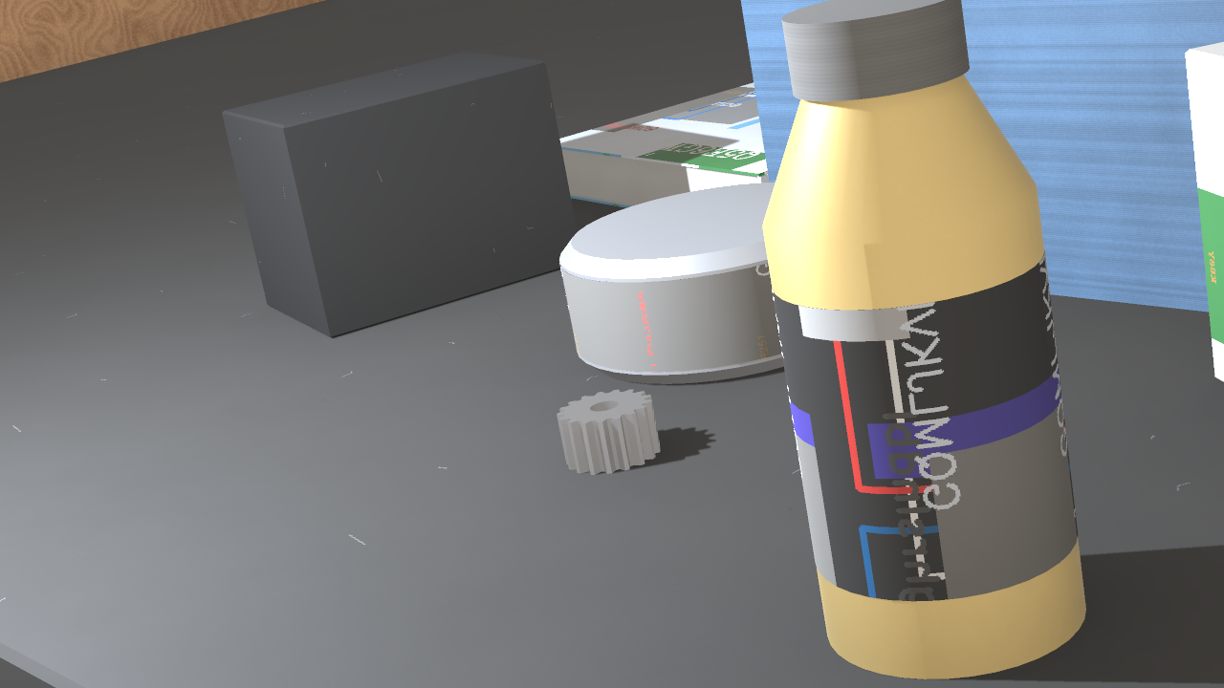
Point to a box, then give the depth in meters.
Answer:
(403, 188), 0.631 meters

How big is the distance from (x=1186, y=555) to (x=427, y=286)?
32.7cm

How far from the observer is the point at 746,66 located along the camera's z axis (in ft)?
3.296

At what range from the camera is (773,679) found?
0.348m

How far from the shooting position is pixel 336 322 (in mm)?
628

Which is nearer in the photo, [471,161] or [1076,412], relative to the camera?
[1076,412]

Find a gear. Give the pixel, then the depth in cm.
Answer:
(608, 431), 46.3 cm

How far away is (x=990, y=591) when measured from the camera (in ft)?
1.090

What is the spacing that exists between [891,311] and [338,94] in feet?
1.223

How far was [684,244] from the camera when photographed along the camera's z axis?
0.521 m

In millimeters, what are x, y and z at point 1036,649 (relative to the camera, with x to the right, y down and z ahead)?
(74, 53, 338)

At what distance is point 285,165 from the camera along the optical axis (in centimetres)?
61.8

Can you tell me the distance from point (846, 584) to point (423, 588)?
0.365 ft

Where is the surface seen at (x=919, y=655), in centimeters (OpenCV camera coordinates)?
(5.3, 5.4, 33.7)

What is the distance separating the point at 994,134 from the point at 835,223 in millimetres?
32

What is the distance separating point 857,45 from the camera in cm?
31.5

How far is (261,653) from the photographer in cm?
40.0

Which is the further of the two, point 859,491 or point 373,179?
point 373,179

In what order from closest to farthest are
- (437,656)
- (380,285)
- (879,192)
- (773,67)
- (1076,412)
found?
1. (879,192)
2. (437,656)
3. (1076,412)
4. (773,67)
5. (380,285)
